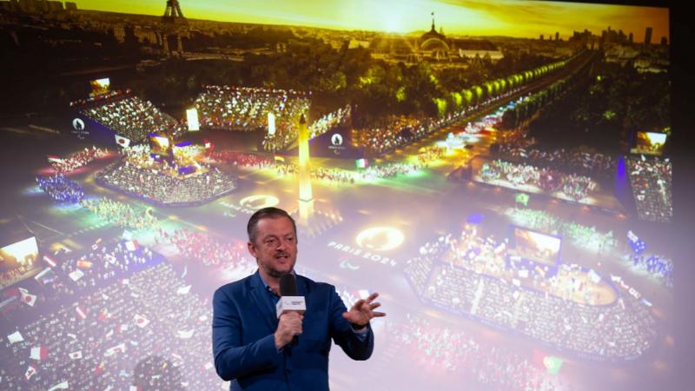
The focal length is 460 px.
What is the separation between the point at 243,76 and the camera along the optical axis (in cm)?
880

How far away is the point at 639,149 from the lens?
7.91 meters

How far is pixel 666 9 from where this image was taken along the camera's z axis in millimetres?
7355

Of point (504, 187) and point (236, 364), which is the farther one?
point (504, 187)

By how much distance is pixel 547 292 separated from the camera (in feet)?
24.5

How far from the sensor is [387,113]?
9.80m

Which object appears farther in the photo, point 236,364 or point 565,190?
point 565,190

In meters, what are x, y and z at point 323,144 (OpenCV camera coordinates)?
(-0.47, -1.01, 9.13)

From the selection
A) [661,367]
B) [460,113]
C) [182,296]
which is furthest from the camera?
[460,113]

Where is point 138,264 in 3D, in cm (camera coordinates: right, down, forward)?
(-360, 119, 791)

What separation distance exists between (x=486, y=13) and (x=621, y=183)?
3765 mm

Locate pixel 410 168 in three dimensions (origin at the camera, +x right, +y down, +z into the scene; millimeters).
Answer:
(1252, -526, 9133)

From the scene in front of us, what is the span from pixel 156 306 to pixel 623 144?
28.0 ft

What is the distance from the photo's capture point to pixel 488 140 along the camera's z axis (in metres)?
8.97

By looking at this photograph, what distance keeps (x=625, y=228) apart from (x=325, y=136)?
18.4ft

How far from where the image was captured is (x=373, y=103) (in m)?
9.66

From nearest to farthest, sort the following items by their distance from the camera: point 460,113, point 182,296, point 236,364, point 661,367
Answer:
point 236,364
point 661,367
point 182,296
point 460,113

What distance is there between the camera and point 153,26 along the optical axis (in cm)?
764

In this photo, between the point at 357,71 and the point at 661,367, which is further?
the point at 357,71

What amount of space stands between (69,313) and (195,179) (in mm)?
3070

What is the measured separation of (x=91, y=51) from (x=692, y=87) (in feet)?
29.2

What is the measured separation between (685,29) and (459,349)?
5.13 metres

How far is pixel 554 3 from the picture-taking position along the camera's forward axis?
23.5 feet
